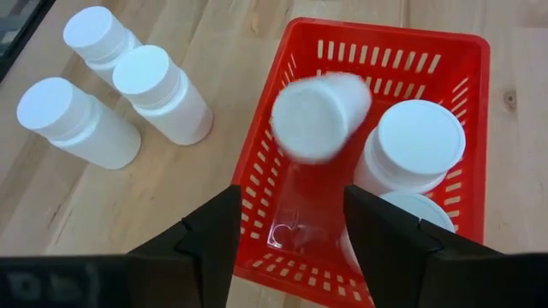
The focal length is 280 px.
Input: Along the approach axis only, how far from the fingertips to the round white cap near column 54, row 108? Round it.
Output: 6 centimetres.
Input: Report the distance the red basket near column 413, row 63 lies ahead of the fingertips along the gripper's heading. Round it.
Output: 9 centimetres.
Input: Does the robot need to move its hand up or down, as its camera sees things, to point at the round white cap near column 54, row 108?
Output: Up.
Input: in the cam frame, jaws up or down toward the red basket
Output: Up.
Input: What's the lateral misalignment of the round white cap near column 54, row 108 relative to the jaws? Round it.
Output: Left 14 centimetres.
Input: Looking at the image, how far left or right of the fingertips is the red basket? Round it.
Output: Right 8 centimetres.
